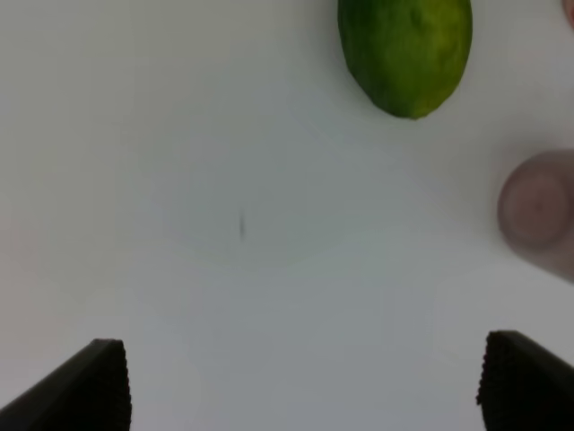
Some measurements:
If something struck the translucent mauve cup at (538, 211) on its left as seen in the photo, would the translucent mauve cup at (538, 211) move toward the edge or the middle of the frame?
the edge
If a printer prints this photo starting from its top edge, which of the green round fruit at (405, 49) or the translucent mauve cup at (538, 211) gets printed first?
the green round fruit
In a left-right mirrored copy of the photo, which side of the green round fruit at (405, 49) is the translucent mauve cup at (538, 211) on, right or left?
left
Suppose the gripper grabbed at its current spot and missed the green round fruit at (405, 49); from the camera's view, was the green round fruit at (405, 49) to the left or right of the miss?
right
